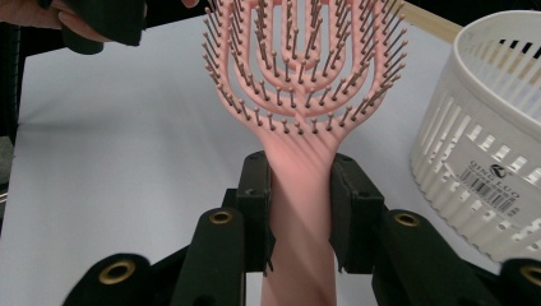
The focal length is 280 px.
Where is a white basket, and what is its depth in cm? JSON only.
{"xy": [476, 154], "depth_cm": 15.1}
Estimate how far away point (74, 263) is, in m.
0.193
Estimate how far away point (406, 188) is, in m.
0.216
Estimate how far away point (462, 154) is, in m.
0.160
